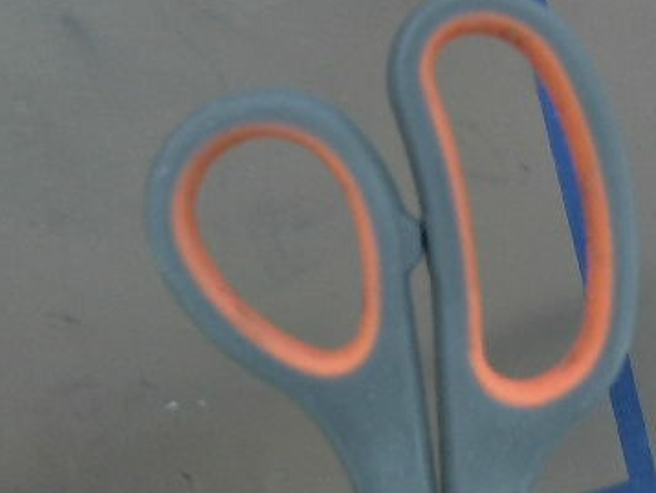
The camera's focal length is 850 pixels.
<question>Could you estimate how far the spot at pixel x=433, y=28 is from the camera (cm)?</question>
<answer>26.2 centimeters</answer>
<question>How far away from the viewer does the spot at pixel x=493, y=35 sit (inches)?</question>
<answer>10.4 inches</answer>
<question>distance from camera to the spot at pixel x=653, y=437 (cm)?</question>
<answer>29.3 centimeters</answer>
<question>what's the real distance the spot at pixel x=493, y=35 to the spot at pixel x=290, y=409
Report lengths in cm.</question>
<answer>13.8 centimeters</answer>
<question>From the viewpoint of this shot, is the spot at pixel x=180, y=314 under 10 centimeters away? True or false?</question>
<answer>false</answer>
